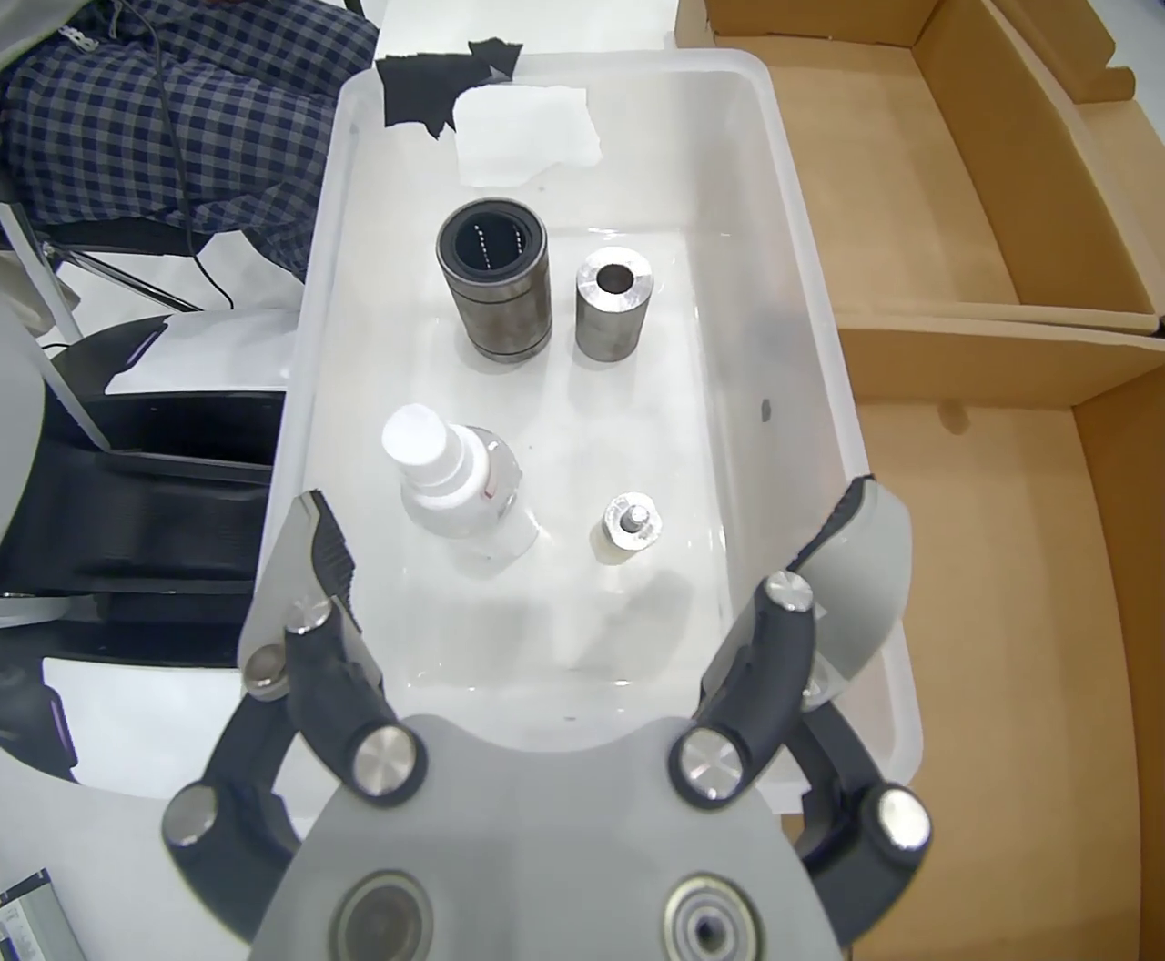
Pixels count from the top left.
How wide do my fingers need to spread to hold the steel sleeve?
Answer: about 35 millimetres
How wide do my fingers need to spread to hold the small stud?
Answer: about 25 millimetres
How wide do my fingers need to spread to hold the black bearing?
Answer: about 48 millimetres
The steel sleeve length?
Answer: about 60 millimetres
What would a ruler say the black bearing is, lengthwise?
Answer: about 80 millimetres
Straight-line distance, the black bearing @ (497, 275) to the steel sleeve @ (612, 305)?
Answer: about 56 millimetres
